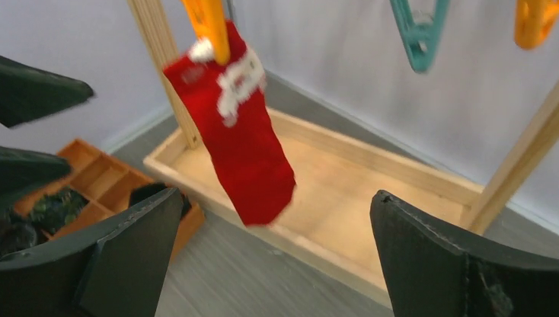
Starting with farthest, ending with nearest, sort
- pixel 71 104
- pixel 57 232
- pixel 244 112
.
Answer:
1. pixel 57 232
2. pixel 244 112
3. pixel 71 104

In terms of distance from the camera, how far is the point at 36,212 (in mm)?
550

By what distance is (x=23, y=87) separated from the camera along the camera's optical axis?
21.9 cm

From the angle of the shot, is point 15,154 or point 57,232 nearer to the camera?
point 15,154

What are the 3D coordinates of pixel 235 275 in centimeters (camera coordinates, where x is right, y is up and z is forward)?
(-6.9, -18.6, 52.4)

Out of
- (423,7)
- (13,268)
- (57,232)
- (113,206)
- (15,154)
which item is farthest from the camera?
(113,206)

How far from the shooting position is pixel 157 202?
124mm

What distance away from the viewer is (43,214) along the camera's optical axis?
0.546 metres

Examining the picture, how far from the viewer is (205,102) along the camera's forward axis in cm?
25.7

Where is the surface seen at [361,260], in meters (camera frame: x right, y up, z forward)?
(0.129, -0.161, 0.518)

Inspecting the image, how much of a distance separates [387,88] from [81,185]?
0.623 metres

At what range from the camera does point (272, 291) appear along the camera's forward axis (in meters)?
0.503

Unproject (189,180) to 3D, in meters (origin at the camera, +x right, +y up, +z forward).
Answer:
(-0.161, -0.039, 0.588)

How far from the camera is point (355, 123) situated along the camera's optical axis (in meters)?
0.731

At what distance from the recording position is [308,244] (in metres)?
0.493

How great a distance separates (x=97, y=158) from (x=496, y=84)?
28.09 inches

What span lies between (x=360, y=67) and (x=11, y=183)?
60.0 cm

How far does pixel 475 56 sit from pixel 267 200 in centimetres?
38.1

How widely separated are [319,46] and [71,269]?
0.693 m

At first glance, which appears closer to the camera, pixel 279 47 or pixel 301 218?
pixel 301 218

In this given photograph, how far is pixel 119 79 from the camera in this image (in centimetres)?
73.9

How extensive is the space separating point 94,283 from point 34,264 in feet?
0.061

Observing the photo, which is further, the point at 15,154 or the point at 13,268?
the point at 15,154
